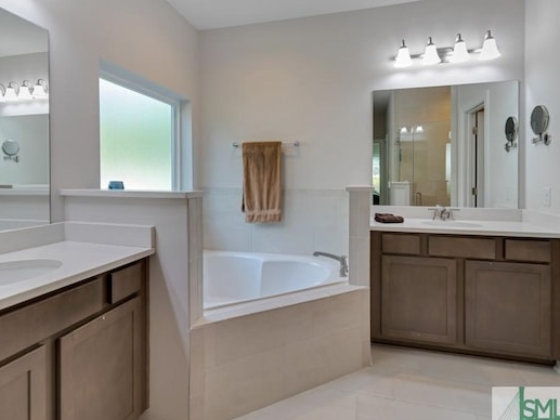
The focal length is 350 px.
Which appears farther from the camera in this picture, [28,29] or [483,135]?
[483,135]

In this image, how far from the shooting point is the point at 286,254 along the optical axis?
10.2ft

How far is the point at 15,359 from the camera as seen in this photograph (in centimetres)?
98

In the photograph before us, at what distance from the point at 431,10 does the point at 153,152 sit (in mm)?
2583

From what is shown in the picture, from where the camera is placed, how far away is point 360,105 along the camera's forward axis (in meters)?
2.97

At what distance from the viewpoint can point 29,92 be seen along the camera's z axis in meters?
1.61

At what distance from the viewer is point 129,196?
1.59 metres

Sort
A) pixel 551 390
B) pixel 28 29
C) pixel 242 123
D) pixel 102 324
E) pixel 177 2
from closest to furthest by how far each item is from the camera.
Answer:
1. pixel 102 324
2. pixel 28 29
3. pixel 551 390
4. pixel 177 2
5. pixel 242 123

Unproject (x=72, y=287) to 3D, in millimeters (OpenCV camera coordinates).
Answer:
(-736, 274, 1190)

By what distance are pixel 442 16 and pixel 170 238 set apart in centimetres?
274

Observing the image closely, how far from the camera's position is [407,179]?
295cm

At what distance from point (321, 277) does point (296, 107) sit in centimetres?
150

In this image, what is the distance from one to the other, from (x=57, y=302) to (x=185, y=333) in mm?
584

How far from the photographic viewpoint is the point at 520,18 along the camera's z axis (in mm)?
2675

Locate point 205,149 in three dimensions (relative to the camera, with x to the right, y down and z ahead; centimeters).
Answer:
(-73, -58, 332)

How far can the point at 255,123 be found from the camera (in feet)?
10.5

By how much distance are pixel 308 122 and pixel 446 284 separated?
1690 millimetres

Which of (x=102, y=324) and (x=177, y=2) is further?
(x=177, y=2)

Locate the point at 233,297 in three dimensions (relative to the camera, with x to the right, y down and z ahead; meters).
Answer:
(-0.40, 0.74, 2.92)

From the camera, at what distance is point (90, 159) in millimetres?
1975

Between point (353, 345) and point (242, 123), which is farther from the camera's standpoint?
point (242, 123)

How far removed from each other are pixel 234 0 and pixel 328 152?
4.74 feet

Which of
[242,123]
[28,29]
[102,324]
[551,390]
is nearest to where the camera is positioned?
[102,324]
